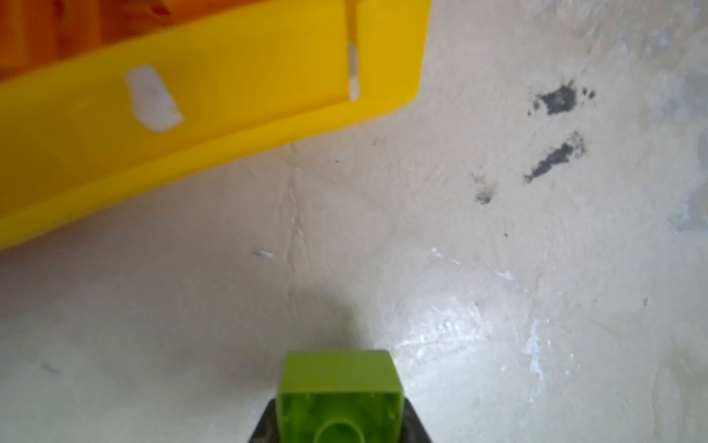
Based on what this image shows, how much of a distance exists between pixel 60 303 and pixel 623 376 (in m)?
0.202

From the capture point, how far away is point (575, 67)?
11.3cm

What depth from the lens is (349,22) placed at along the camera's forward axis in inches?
2.42

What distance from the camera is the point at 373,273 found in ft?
0.359

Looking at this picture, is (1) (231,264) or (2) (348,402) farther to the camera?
(1) (231,264)

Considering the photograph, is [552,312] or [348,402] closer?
[348,402]

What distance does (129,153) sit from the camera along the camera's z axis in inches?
2.46

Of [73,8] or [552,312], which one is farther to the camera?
[552,312]

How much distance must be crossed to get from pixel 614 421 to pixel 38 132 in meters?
0.194

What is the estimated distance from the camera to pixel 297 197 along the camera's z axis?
0.342ft

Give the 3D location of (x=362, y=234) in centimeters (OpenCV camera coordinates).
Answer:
(0.2, 0.4, 10.8)

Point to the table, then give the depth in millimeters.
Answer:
(538, 301), 118 millimeters

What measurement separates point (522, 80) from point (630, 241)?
0.224ft

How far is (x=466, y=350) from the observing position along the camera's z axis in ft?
0.381

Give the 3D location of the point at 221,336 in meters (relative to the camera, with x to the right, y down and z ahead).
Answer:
(-0.045, 0.037, 0.105)

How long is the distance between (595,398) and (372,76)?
0.139 meters

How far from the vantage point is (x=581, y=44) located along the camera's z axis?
113 mm

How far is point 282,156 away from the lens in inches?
4.04
